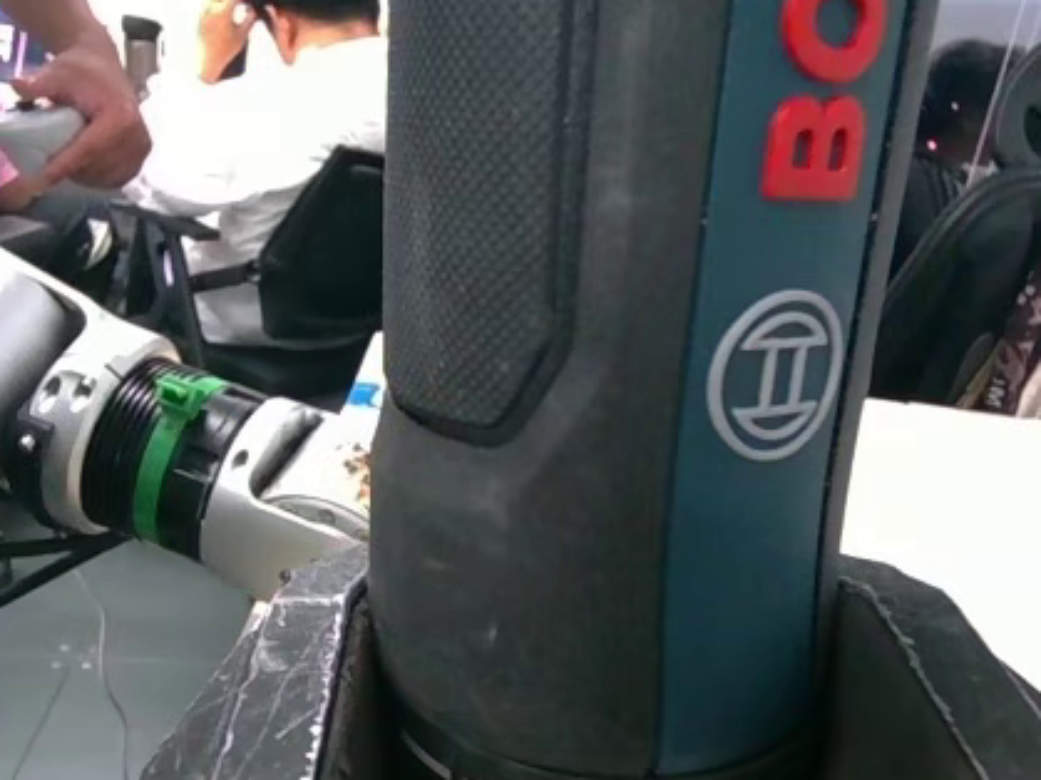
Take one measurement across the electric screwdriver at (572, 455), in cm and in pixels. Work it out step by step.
Actual span ≈ 3.4 cm
Edges: (376, 448), (848, 467)
Span in pixels = √((848 − 376)² + (467 − 448)²) = 472 px
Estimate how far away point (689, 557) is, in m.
0.066
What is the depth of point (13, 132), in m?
0.657
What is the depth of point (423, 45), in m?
0.063
